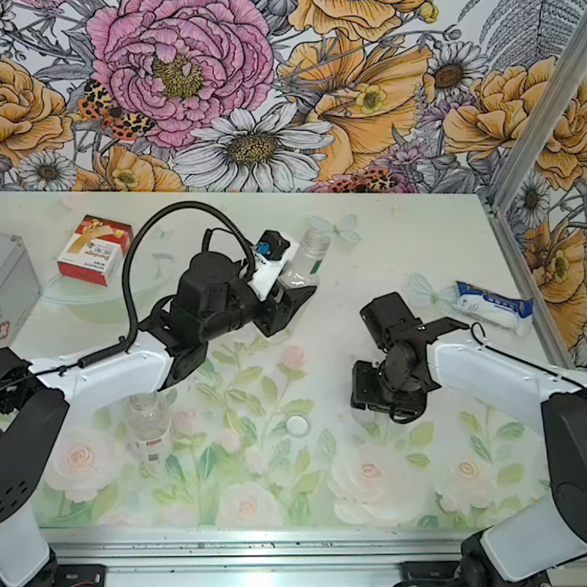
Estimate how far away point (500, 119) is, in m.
1.12
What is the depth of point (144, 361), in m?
0.61
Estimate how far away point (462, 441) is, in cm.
89.7
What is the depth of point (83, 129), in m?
1.13
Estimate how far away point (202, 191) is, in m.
1.27
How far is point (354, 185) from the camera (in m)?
1.26
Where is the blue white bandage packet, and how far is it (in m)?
(514, 313), 1.016 m
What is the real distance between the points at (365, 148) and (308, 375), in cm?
50.8
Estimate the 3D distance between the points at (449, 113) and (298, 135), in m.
0.30
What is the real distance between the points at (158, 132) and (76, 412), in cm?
72.6
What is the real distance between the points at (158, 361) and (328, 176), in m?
0.75
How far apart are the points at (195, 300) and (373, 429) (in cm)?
43.9
